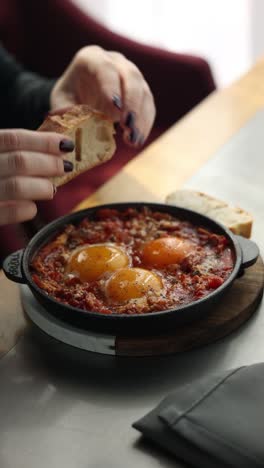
Give the depth of the bread held in hand at x=83, y=137 relative to the camera. A rough figure will do. -> Its depth is about 0.85 meters.
Give the depth of the slice of bread at x=214, y=210 relative to the camera. A rough figure will do. -> Its depth is about 0.87 meters.
Give the depth of the egg yolk at x=96, y=261 relative to the camera. A rough figure will do. -> Its depth is about 0.78 meters.
Give the depth of the point at x=33, y=162 relative to the camera. A rough figure will do. -> Its depth is about 0.76 meters.
